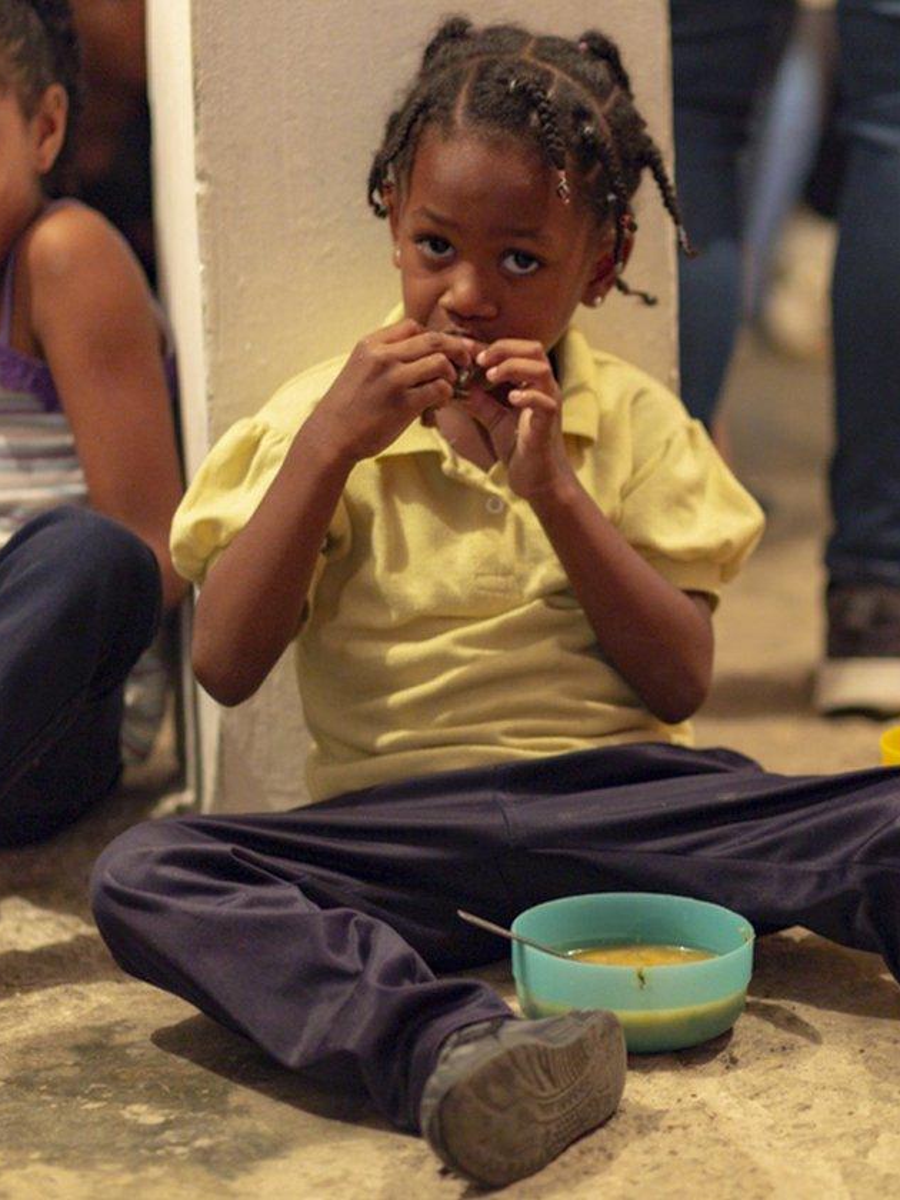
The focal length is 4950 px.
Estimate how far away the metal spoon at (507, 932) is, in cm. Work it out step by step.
Edge pixels: (456, 912), (572, 958)
Real size across the line of sight ≈ 6.3 cm
Size in the image = √((572 − 456)² + (958 − 912)²) = 125 px
Depth = focal length × real size ÷ size in the image = 4950 × 6.3 ÷ 125 = 249.5 cm
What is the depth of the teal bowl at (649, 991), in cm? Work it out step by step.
Edge pixels: (512, 973), (752, 973)
Real size across the line of sight ≈ 12.2 cm
Size in the image = 752 − 512 = 240 px
Depth = focal length × real size ÷ size in the image = 4950 × 12.2 ÷ 240 = 251.6 cm
